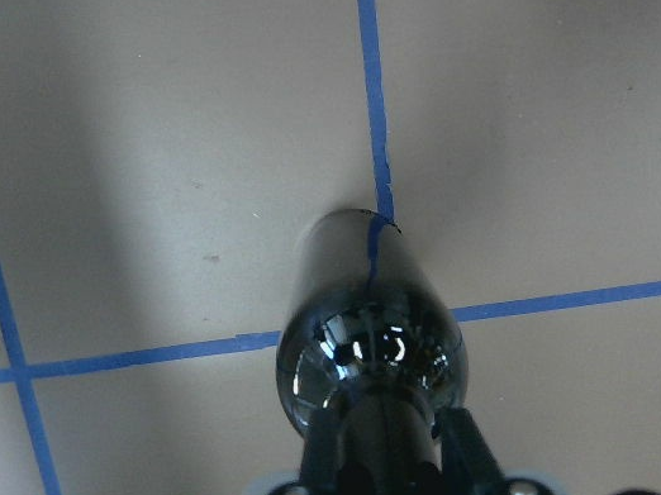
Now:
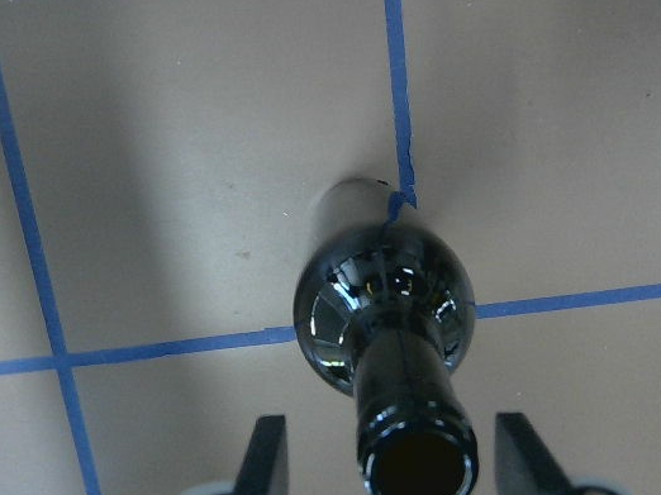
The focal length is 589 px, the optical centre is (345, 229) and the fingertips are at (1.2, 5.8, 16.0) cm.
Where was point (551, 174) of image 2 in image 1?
[535, 172]
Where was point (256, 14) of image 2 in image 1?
[222, 5]
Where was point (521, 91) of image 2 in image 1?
[503, 86]
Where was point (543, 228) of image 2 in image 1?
[529, 229]
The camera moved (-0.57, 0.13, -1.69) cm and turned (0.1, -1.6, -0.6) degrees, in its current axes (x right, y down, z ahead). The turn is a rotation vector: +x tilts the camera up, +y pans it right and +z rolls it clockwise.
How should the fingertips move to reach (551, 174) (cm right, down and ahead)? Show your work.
Match in image 1: (535, 172)
Lens distortion: small
With the camera's turn undone = (535, 172) rotated by (-0.1, 1.6, 0.6) degrees = (554, 175)
Disparity in x = 554 - 551 = 3 px, too small to triangulate
Depth by eye ~ 37.1 cm
Right of the camera = (x - centre x) * depth / focal length = (551 - 345) * 37.1 / 589 = 13.0 cm
Down from the camera = (y - centre y) * depth / focal length = (174 - 229) * 37.1 / 589 = -3.5 cm
From the fingertips = (right, down, depth) - fingertips = (13.0, -3.5, 37.1) - (1.2, 5.8, 16.0) = (11.8, -9.3, 21.1) cm
If I closed now, would that point be between the fingertips? no
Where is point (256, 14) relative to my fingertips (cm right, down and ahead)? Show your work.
Match in image 1: (222, 5)
Lens distortion: small
With the camera's turn undone = (222, 5) rotated by (-0.1, 1.6, 0.6) degrees = (241, 6)
Disparity in x = 241 - 256 = -15 px
Pixels from centre = 241 - 345 = -104 px
Depth = (focal length * move right - pixels from centre * move ahead) / disparity = (589 * (-0.57) - (-104) * (-1.69)) / (-15) = (-335.73 - 175.76) / (-15) = -511.49 / (-15) = 34.1 cm
Right of the camera = (x - centre x) * depth / focal length = (256 - 345) * 34.1 / 589 = -5.2 cm
Down from the camera = (y - centre y) * depth / focal length = (14 - 229) * 34.1 / 589 = -12.4 cm
From the fingertips = (right, down, depth) - fingertips = (-5.2, -12.4, 34.1) - (1.2, 5.8, 16.0) = (-6.4, -18.2, 18.1) cm
If I closed now, would that point be between the fingertips? no
